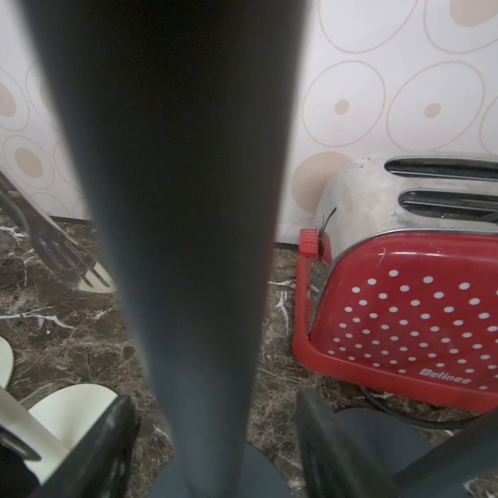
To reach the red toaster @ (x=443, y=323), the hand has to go right.
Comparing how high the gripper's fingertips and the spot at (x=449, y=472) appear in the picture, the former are higher.
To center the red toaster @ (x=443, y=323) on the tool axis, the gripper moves 18.7 centimeters right and 6.8 centimeters down.
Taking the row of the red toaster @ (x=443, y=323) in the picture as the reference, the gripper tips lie below it.
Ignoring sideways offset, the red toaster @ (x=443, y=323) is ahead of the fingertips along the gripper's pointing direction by 11.9 centimeters.
